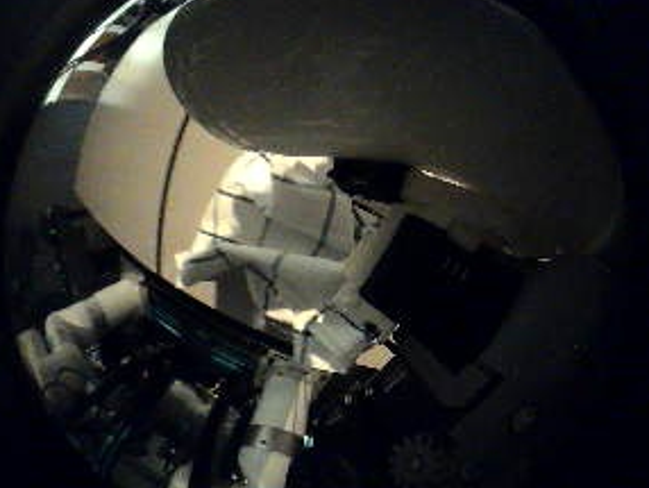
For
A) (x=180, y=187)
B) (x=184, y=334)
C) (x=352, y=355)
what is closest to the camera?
(x=352, y=355)

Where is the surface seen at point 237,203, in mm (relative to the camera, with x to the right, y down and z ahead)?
(-83, -40, 151)

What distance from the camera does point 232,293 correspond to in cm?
21.2

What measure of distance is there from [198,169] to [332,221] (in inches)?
7.66

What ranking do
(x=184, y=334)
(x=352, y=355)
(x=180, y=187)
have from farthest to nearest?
(x=184, y=334)
(x=180, y=187)
(x=352, y=355)

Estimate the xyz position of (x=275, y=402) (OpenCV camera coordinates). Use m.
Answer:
(-0.087, 0.291, 0.229)

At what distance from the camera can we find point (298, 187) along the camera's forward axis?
0.129m

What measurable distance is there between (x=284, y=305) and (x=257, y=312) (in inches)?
3.04

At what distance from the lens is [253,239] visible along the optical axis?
0.165 m

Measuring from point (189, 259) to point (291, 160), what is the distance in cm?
13.2

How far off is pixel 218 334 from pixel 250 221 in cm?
28.7

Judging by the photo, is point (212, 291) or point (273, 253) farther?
point (212, 291)

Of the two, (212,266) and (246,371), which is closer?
(212,266)

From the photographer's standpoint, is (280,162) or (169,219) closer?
(280,162)

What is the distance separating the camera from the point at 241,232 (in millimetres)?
163

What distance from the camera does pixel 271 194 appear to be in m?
0.137

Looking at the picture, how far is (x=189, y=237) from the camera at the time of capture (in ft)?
0.640

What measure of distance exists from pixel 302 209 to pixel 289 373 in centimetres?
31.2

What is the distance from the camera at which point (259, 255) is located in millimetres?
135

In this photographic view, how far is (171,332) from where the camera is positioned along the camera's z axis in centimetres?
30.6

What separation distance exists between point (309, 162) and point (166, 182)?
22.8 centimetres

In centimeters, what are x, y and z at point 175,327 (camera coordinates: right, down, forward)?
(-36.3, 20.4, 29.9)

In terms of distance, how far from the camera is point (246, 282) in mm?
206
